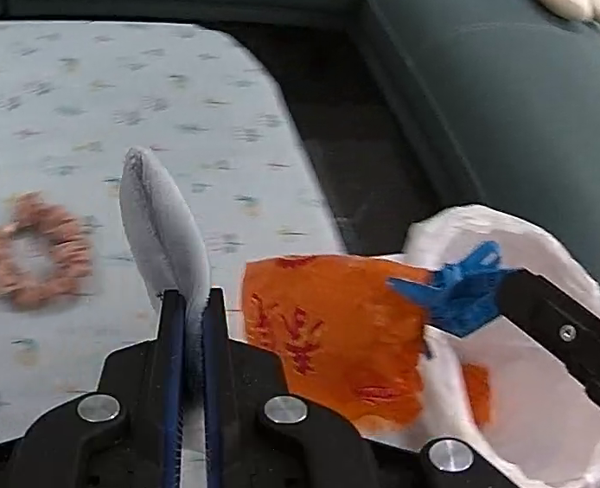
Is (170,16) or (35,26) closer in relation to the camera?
(35,26)

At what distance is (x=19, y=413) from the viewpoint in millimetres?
255

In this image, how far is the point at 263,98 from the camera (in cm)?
46.3

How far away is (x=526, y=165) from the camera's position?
2.304 ft

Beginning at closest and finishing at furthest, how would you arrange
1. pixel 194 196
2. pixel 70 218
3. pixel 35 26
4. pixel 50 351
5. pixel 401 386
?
pixel 401 386 → pixel 50 351 → pixel 70 218 → pixel 194 196 → pixel 35 26

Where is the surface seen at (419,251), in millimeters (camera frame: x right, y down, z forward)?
(86, 7, 378)

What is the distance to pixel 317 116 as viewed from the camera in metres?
1.16

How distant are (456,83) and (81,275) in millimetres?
674

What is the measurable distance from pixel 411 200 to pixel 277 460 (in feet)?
3.57

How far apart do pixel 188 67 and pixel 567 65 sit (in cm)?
71.3

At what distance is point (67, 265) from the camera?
0.30m

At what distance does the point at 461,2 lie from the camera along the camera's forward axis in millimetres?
845

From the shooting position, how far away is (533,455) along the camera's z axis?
45.9 cm

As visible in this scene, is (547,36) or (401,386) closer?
(401,386)

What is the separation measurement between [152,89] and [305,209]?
163 mm

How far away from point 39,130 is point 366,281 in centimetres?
28.3

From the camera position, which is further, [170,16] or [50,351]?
[170,16]

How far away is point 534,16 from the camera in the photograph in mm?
885

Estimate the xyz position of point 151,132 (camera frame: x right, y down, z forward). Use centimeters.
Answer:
(-11.4, -8.5, 39.4)

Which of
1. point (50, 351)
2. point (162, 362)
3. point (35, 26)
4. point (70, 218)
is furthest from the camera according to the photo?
point (35, 26)

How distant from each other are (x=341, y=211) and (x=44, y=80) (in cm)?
71.8

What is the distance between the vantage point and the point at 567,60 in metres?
0.84

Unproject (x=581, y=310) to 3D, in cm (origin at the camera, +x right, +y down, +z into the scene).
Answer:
(9.8, 2.5, 16.6)
